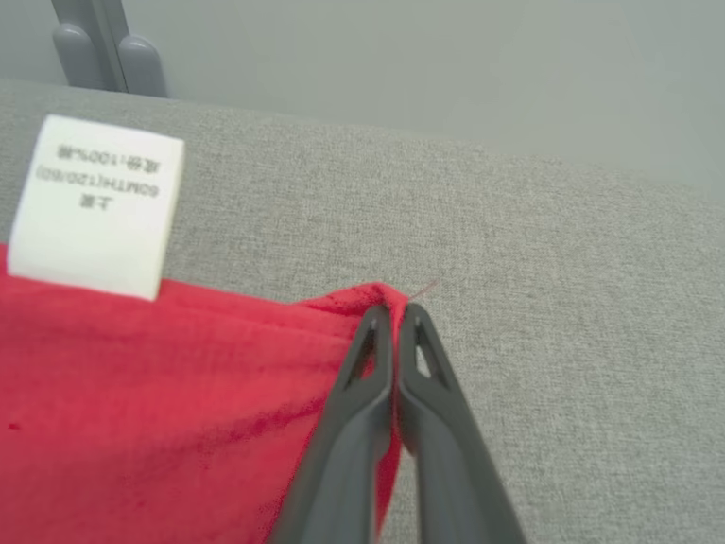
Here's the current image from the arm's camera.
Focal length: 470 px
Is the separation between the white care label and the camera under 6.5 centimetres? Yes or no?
No.
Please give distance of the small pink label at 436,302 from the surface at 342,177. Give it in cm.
I can't see the small pink label here.
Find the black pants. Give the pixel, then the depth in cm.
I don't see the black pants anywhere in the frame.
